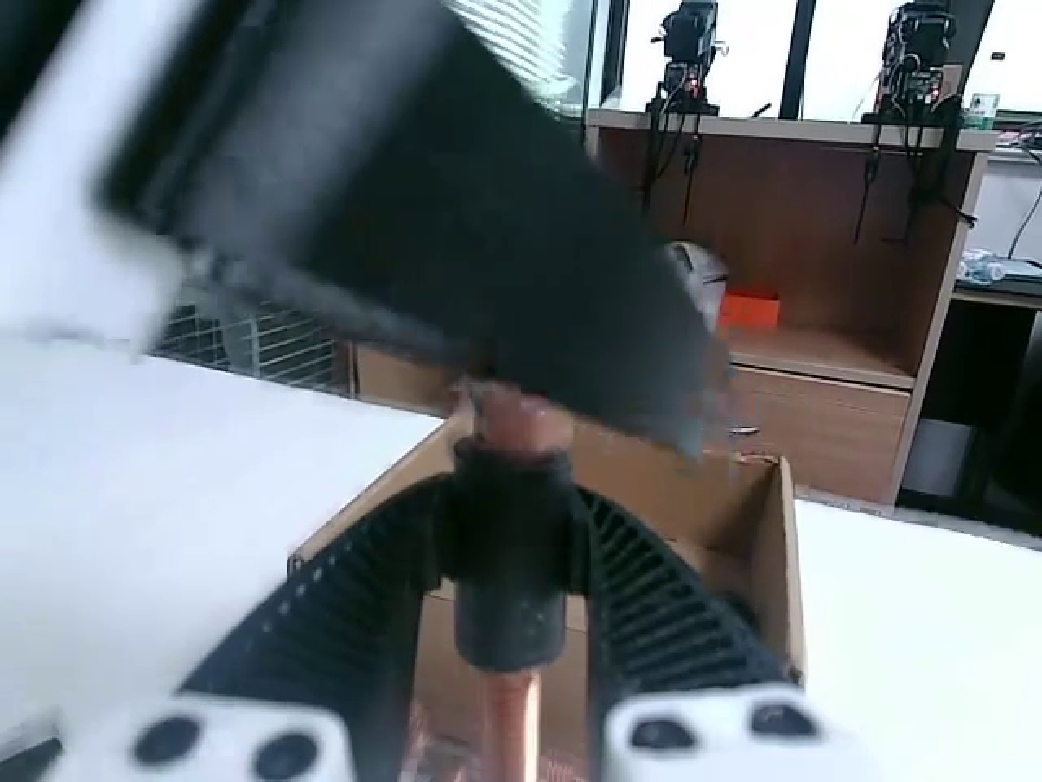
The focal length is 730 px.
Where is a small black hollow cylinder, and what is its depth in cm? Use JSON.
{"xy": [508, 509], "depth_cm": 11.8}
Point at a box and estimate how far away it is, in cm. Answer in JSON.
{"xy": [722, 509], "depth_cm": 31.4}
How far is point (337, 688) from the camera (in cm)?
8.2
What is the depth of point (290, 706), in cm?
7.8
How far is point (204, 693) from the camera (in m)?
0.079
